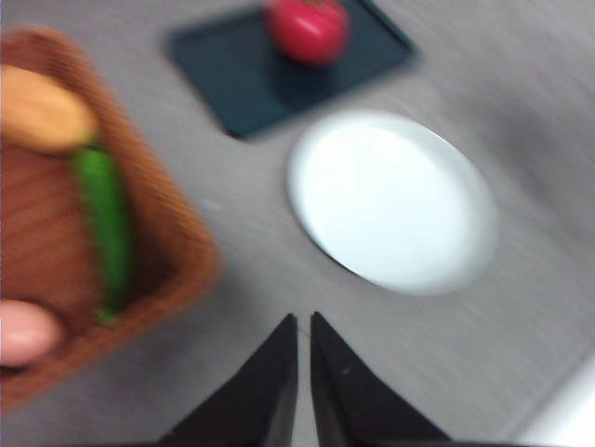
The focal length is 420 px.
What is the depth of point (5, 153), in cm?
38.3
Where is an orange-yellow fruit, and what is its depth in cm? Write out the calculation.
Location: (42, 114)
Edge pixels: (36, 150), (54, 80)
Apparent span = sqrt((54 - 36)^2 + (150 - 80)^2) = 72 px
Physical span ≈ 6.2 cm
Distance from the camera = focal length * physical span / apparent span = 420 * 6.2 / 72 = 36.2 cm
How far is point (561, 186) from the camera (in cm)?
45.7
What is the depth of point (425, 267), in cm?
38.6
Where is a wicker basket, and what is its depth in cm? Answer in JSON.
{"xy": [177, 251], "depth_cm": 32.8}
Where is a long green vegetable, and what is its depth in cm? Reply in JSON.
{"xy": [104, 223], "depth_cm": 33.7}
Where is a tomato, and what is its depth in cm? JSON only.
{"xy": [309, 28], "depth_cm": 44.9}
